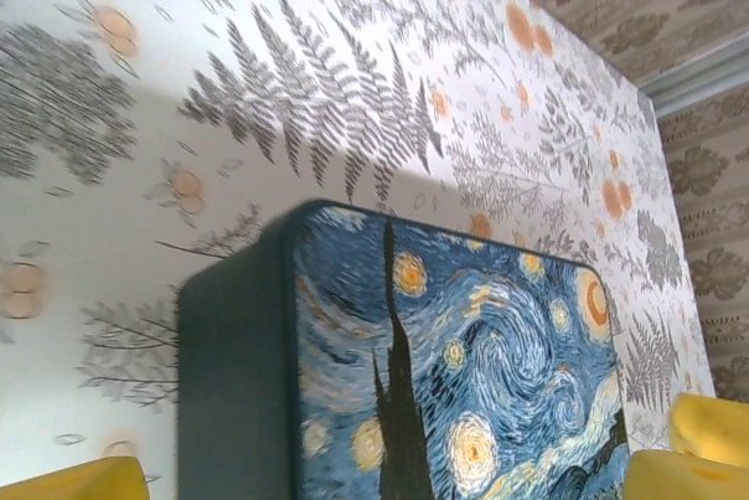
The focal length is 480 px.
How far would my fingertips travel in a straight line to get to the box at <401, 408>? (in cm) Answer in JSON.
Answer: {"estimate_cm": 3.1}
